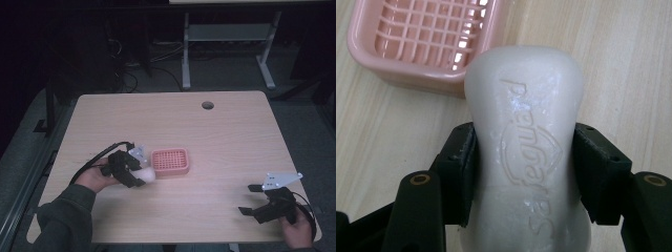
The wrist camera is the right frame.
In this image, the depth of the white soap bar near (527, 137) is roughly 75 millimetres.
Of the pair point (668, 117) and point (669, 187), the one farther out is point (668, 117).
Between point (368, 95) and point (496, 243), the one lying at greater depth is point (368, 95).
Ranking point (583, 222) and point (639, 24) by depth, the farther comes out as point (639, 24).
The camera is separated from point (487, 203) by 72 millimetres.
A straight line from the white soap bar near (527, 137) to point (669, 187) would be 42 millimetres long.
